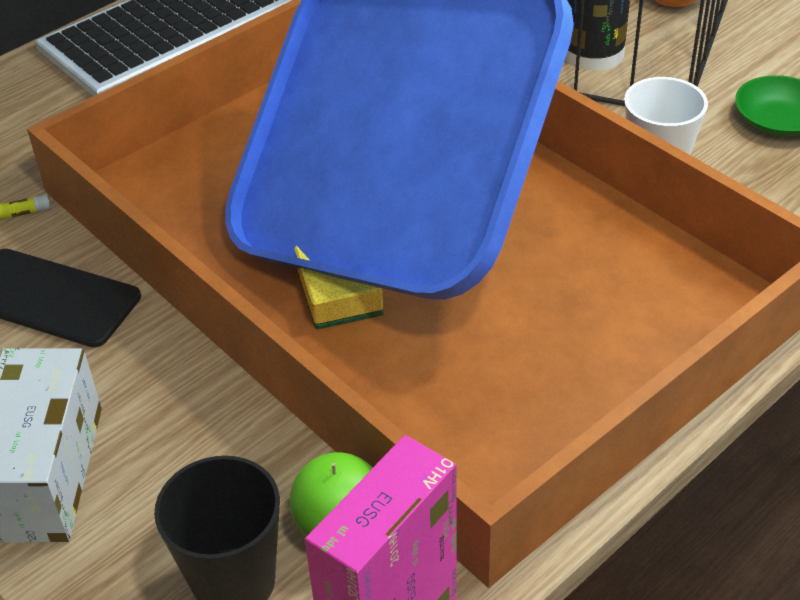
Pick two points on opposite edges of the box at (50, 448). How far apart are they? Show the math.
True span ≈ 14.5 cm
Opposite edges: (50, 541), (51, 348)
Span in the image = √((51 − 50)² + (541 − 348)²) = 193 px
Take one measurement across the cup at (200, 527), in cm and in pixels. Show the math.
True span ≈ 7.9 cm
Opposite edges: (157, 527), (277, 527)
Span in the image = 277 − 157 = 120 px
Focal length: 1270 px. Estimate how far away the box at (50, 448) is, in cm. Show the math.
Distance from the camera = focal length × true span / span in the image = 1270 × 14.5 / 193 = 95.4 cm
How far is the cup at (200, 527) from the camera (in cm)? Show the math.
Distance from the camera = focal length × true span / span in the image = 1270 × 7.9 / 120 = 83.6 cm
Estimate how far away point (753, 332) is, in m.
0.984
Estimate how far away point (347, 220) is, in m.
1.072
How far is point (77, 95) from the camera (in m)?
1.325
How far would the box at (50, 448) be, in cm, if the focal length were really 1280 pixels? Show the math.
Distance from the camera = focal length × true span / span in the image = 1280 × 14.5 / 193 = 96.2 cm
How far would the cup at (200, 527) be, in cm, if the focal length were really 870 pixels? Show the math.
Distance from the camera = focal length × true span / span in the image = 870 × 7.9 / 120 = 57.3 cm
